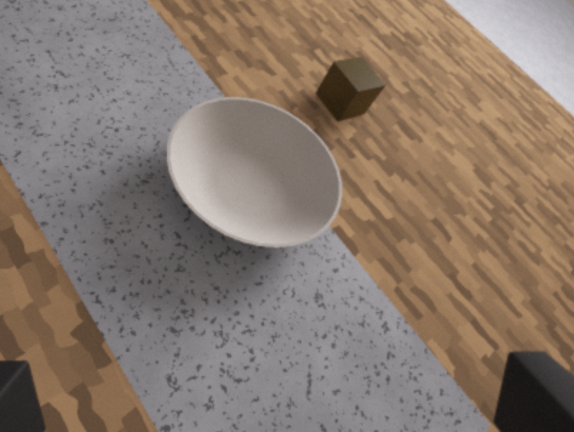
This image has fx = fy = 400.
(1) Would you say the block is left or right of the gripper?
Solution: right
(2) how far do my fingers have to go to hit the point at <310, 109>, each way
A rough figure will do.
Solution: Shift 2 inches right, 1 inch up and 17 inches forward.
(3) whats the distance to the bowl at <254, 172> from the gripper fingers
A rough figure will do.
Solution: About 13 inches from the bowl.
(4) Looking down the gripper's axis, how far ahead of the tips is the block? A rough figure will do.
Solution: It's 17 inches.
